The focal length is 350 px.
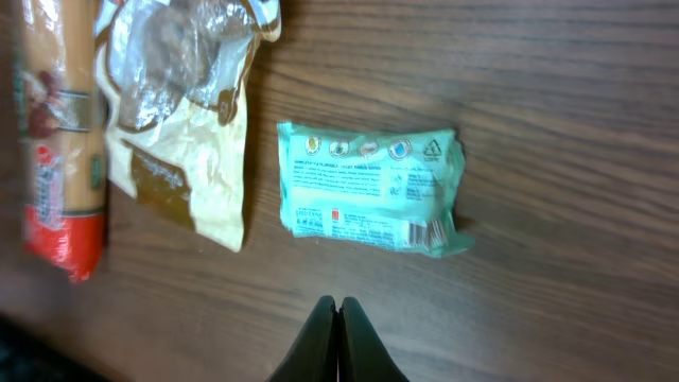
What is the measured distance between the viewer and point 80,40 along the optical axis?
0.854ft

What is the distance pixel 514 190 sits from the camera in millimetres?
198

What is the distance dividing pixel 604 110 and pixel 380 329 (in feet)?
0.629

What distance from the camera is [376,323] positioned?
249mm

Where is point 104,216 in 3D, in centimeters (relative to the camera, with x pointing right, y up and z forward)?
(-22.3, -2.6, 32.8)

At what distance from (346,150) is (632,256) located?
0.166 meters

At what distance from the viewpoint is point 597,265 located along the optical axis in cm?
19.1

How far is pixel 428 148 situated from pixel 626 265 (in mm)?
126

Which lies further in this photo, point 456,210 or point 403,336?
point 403,336

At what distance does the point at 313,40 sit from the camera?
0.726ft

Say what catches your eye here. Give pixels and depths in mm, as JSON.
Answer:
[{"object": "small teal packet", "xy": [371, 189], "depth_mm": 200}]

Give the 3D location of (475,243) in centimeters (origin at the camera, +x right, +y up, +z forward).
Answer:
(8.6, -3.3, 21.2)

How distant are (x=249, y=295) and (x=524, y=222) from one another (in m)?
0.212

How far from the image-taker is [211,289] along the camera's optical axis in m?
0.299

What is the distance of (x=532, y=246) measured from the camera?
0.660 ft

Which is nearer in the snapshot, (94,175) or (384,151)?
(384,151)

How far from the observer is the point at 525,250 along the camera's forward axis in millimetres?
203

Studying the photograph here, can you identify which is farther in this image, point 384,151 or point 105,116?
point 105,116
